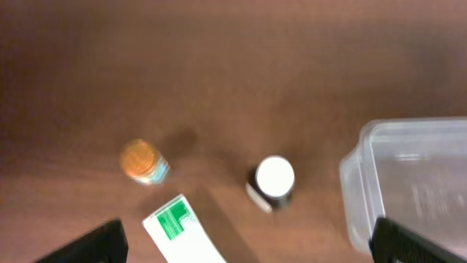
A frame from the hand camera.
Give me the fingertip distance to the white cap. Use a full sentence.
The gap from the gripper tips to the white cap is around 11.8cm.
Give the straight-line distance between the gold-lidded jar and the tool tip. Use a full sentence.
Measured at the fingertips, my distance to the gold-lidded jar is 21.1cm.
